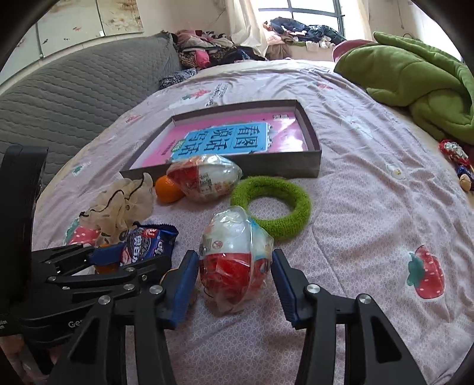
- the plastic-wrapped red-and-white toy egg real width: 2.1 inches
